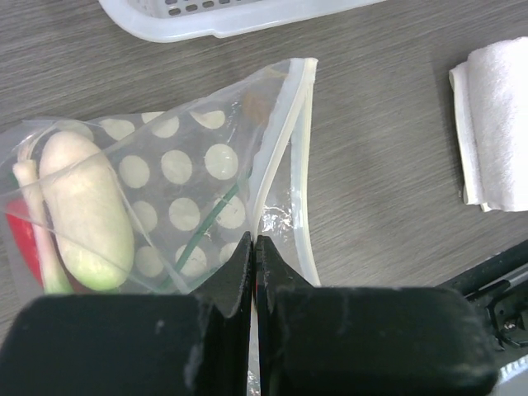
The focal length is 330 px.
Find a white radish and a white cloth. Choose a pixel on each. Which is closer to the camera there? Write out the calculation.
White radish: pixel (92, 227), depth ≈ 25.7 cm
White cloth: pixel (488, 82), depth ≈ 32.4 cm
Depths: 25.7 < 32.4
Closer: white radish
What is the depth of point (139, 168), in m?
0.288
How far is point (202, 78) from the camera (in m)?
0.305
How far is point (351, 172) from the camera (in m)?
0.351
